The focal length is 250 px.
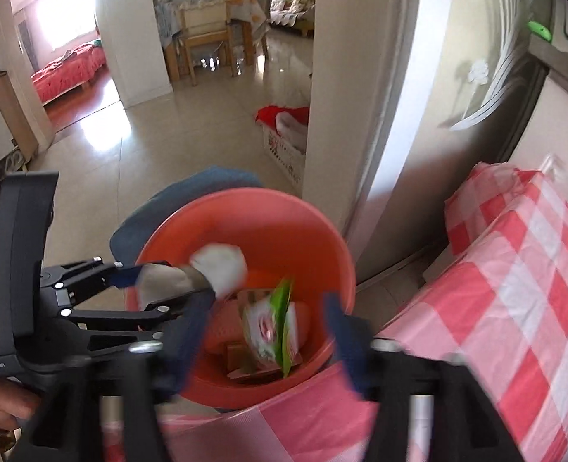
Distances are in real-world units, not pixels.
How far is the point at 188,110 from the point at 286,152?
960 millimetres

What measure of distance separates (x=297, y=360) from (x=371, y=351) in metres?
0.240

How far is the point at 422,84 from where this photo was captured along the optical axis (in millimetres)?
188

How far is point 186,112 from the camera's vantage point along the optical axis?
145.2 centimetres

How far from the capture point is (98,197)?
0.987 metres

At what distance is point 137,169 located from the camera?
3.607 ft

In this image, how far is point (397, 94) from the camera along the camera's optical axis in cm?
19.4

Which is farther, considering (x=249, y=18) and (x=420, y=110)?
(x=249, y=18)

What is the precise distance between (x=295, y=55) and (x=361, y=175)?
105.41 inches

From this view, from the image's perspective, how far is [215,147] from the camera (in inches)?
47.08

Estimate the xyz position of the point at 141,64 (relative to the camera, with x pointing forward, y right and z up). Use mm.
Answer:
(1402, -1067, 1295)

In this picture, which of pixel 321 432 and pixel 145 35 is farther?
pixel 145 35

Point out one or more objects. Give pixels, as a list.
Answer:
- green-and-pink wrapper [274, 327]

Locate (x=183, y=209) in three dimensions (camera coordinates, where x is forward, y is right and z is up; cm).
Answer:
(26.0, -10.9, 2.4)

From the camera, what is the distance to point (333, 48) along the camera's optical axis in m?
0.291

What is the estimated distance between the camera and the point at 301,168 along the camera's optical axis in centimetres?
90.0

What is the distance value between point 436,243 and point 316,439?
86.2 centimetres

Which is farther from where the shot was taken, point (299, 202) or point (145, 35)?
point (145, 35)
